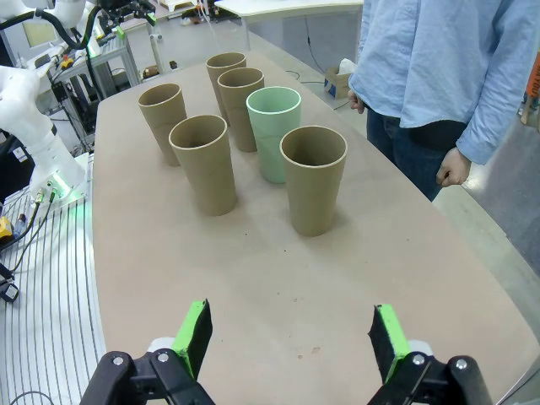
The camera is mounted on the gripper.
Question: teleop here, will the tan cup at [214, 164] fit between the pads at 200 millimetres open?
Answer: yes

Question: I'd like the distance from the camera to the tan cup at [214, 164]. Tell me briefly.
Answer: The depth of the tan cup at [214, 164] is 434 millimetres.

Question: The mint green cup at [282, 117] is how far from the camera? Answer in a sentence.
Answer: The photo places the mint green cup at [282, 117] at a depth of 441 millimetres.

